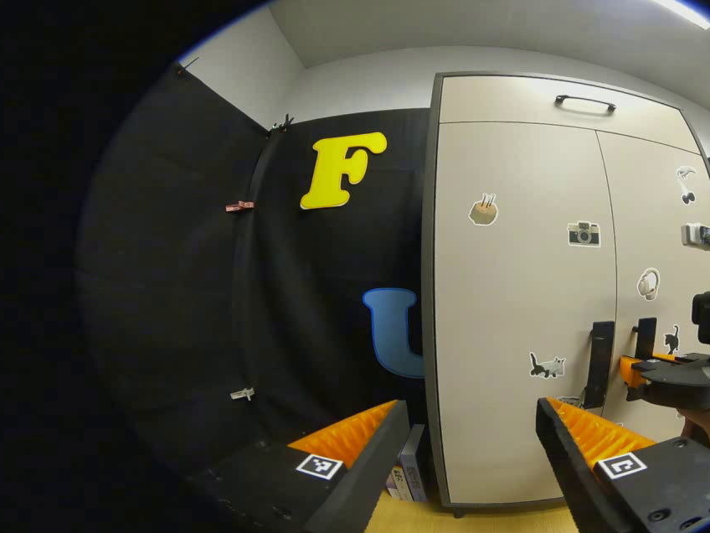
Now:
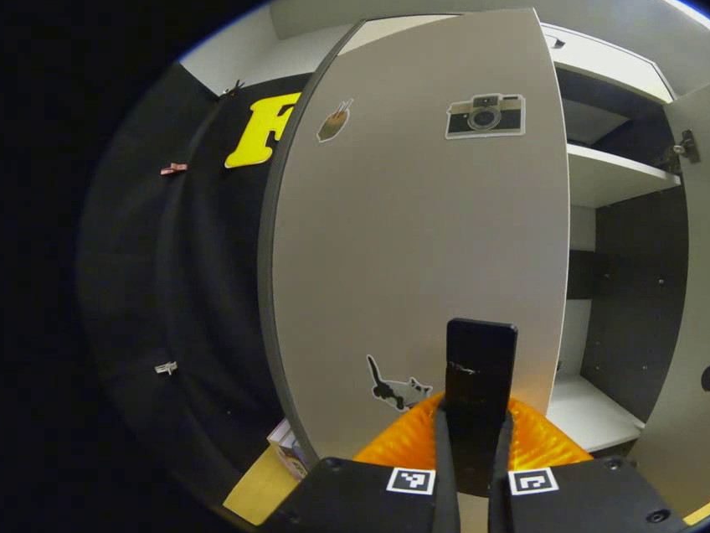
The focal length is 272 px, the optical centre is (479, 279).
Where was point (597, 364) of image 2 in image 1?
hidden
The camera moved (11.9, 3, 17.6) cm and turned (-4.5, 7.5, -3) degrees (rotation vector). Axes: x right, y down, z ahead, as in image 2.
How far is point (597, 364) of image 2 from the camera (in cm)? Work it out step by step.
Match in image 1: hidden, so can't triangulate
Estimated depth ≈ 31.9 cm
